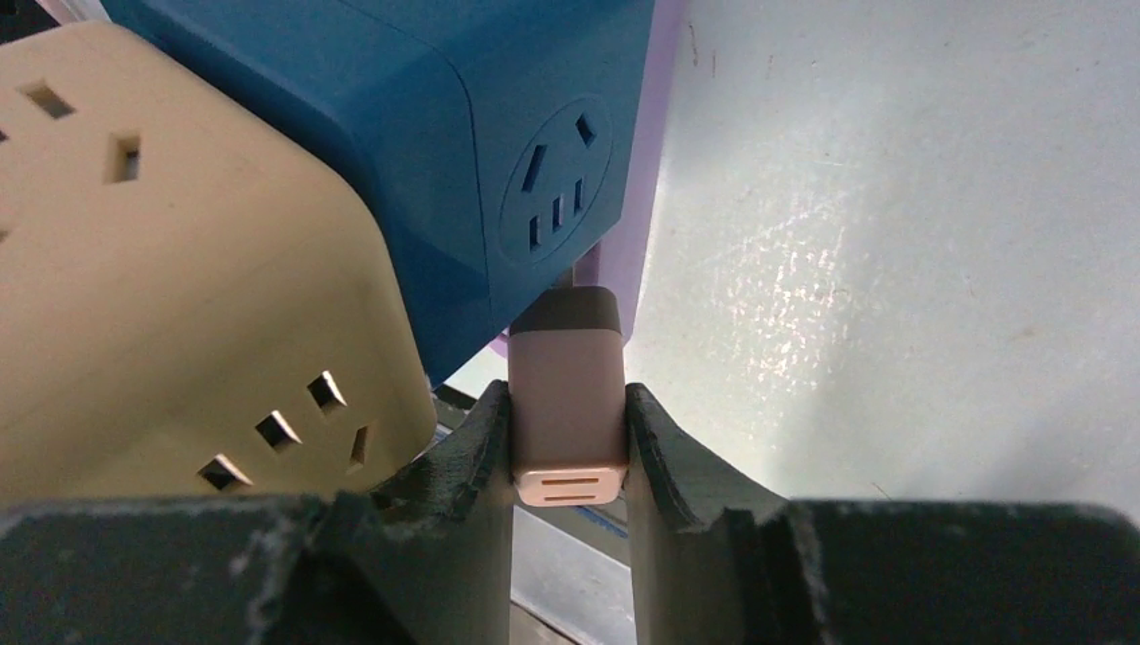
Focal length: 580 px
**Assuming identical actual sizes, which would cover fewer pixels: the blue adapter at [457, 100] or the plug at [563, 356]?**
the plug

**If someone denied that the plug is farther from the camera than the beige cube adapter at [211, 372], would they be right or wrong?**
wrong

**Which would a vertical shutter slit moving right-to-left across the frame expose first, the plug or the beige cube adapter at [211, 372]?**
the plug

**To stop the beige cube adapter at [211, 372] from being pushed sideways into the plug, which side of the beige cube adapter at [211, 372] should a stopper go on, right or left, as the camera sees it?**
right

